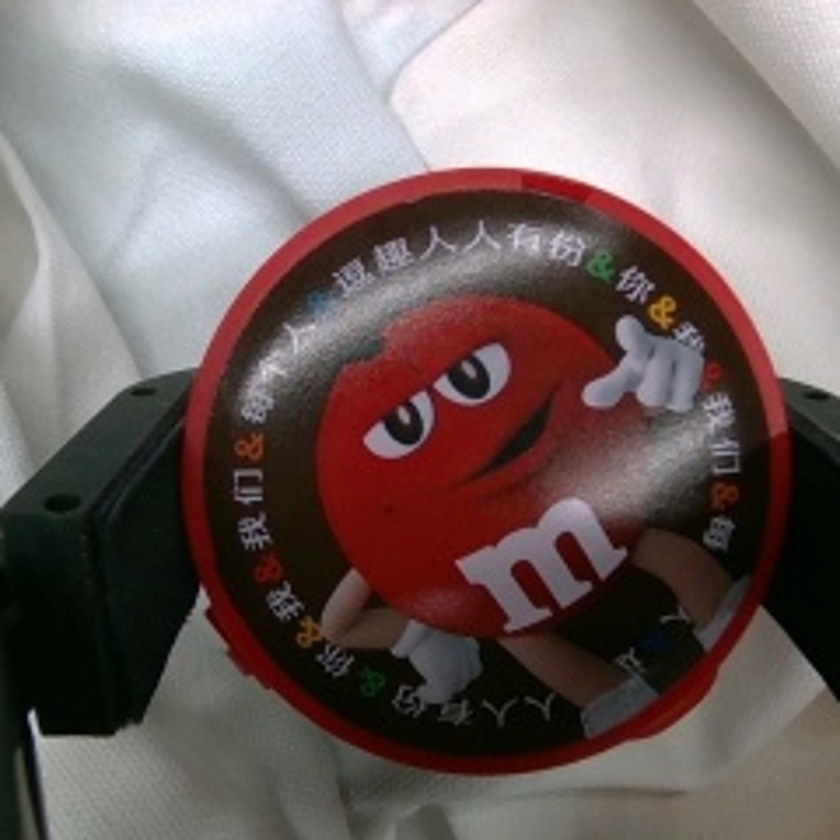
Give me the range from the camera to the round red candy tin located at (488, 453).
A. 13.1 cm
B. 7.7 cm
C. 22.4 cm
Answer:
B. 7.7 cm
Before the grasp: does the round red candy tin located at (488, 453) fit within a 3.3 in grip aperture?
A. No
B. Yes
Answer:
B. Yes
